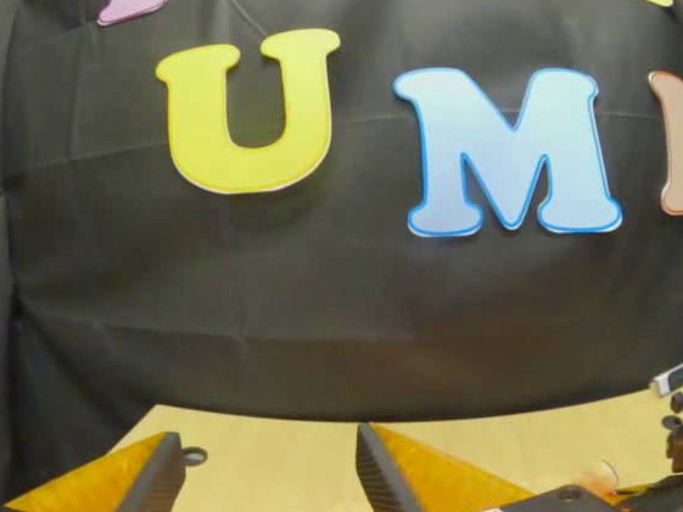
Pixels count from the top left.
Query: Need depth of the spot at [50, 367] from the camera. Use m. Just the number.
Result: 0.714
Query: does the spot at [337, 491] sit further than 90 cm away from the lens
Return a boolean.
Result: false
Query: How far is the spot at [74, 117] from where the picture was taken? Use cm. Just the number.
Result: 67.4
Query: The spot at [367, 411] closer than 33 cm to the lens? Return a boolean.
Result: false
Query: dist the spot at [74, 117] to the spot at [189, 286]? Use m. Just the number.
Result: 0.528
